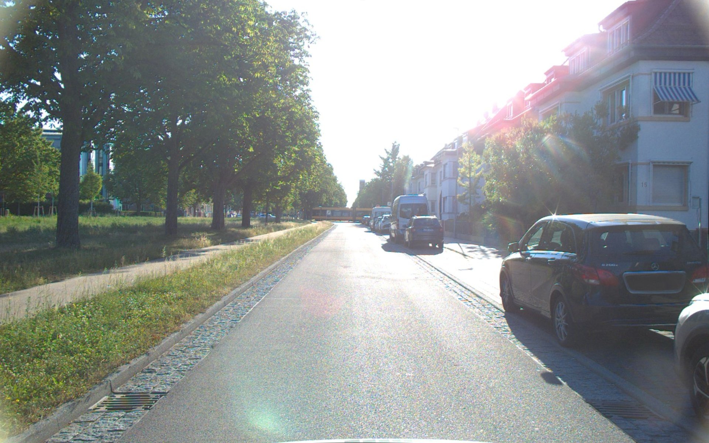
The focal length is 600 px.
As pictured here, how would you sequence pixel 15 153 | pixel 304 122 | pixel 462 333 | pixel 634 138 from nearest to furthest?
pixel 462 333, pixel 634 138, pixel 304 122, pixel 15 153

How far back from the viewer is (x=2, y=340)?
5.73 metres

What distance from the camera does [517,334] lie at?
8.17m

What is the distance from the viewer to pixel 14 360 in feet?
18.1

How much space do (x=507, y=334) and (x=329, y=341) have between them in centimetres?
256

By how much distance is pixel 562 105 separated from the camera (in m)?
26.8

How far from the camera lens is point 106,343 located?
19.6ft

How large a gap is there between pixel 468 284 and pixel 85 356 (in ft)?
32.0

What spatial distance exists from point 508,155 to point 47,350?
67.3 ft

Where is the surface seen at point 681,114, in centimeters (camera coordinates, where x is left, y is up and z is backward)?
(-1151, 353, -2136)

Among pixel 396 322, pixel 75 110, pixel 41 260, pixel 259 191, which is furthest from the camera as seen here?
pixel 259 191

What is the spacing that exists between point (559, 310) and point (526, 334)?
0.71 metres

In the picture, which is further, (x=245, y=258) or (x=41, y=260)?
(x=245, y=258)

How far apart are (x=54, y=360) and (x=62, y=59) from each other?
12.4m

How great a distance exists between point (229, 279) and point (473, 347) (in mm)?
7133

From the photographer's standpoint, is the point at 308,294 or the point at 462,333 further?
the point at 308,294

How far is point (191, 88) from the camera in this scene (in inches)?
809

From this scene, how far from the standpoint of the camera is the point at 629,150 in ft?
71.5

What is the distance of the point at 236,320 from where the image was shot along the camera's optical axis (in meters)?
8.72

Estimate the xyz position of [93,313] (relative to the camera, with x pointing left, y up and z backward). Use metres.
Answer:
(3.40, -1.16, -7.60)

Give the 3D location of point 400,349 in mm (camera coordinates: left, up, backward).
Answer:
(-459, -1435, -6836)

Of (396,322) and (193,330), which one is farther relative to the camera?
(396,322)

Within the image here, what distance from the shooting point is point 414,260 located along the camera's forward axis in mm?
21741
